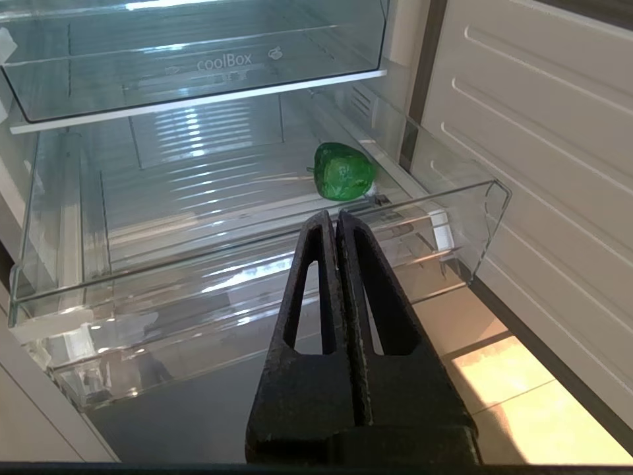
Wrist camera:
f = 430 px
The z-distance from the camera to the surface at (68, 266) is 0.422 meters.
In this photo, of the surface at (513, 372) and the surface at (488, 163), the more distant one is the surface at (513, 372).
Along the camera's viewing axis, the surface at (498, 387) is 1.270 meters out.
Out of the surface at (583, 94) and the surface at (475, 270), closest to the camera is the surface at (583, 94).
